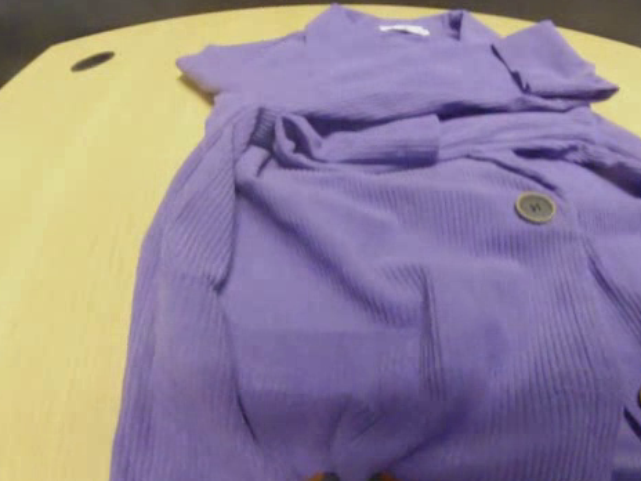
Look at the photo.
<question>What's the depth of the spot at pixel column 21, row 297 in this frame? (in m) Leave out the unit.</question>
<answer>0.204</answer>
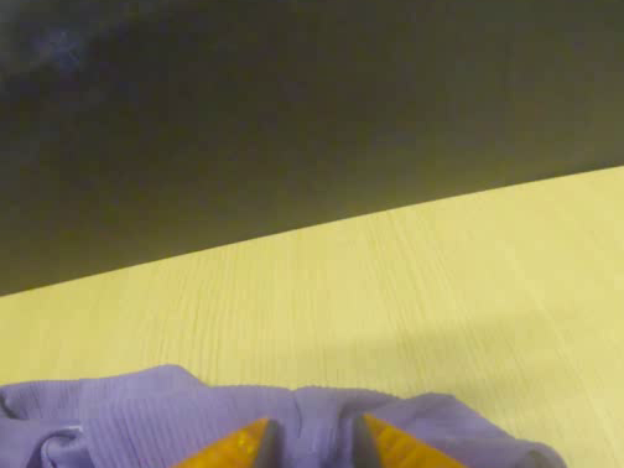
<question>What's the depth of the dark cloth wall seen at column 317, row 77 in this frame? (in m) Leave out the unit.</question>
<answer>0.206</answer>
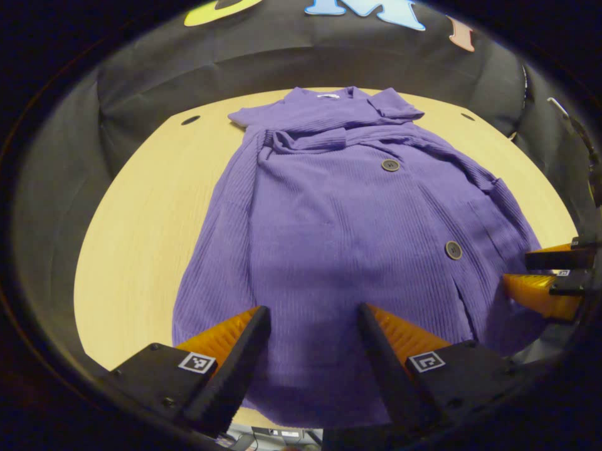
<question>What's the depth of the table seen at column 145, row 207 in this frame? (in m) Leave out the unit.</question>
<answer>0.226</answer>
